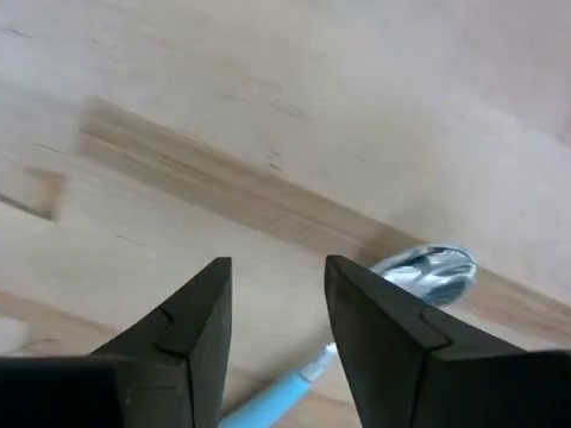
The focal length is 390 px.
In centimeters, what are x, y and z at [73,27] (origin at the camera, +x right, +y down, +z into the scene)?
(-6.1, -5.4, 10.5)

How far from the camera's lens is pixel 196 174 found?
0.408ft

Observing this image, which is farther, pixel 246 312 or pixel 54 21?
pixel 246 312

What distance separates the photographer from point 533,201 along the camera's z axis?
0.456 ft

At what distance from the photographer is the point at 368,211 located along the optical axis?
135mm

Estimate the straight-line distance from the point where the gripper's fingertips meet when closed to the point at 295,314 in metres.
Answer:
0.04

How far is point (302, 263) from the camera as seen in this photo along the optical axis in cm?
14.0

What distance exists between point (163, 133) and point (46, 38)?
0.138 feet

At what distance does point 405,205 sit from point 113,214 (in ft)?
0.32

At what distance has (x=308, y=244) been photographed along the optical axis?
138 mm

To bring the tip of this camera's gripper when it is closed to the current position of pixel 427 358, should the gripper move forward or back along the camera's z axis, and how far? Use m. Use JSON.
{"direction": "back", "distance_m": 0.046}

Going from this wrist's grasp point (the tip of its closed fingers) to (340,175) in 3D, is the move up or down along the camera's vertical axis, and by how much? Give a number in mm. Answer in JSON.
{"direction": "up", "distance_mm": 31}

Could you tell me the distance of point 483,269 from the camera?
147mm

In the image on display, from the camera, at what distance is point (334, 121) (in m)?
0.12

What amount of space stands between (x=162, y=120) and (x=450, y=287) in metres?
0.11

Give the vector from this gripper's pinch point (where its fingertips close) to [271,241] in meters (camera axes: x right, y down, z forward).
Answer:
(-0.005, -0.009, 0.026)

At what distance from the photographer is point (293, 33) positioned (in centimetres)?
11.2

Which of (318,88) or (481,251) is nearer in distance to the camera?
(318,88)

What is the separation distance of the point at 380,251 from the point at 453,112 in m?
0.05

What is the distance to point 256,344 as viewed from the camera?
0.15 m

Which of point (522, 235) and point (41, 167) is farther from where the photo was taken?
point (522, 235)

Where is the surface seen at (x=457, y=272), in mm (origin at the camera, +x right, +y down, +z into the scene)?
(57, 20, 136)

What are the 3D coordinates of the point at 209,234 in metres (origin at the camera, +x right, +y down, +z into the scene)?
(-0.026, 0.007, 0.133)

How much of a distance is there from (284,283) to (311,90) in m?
0.07

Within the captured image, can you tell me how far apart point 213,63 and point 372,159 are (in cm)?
5.8
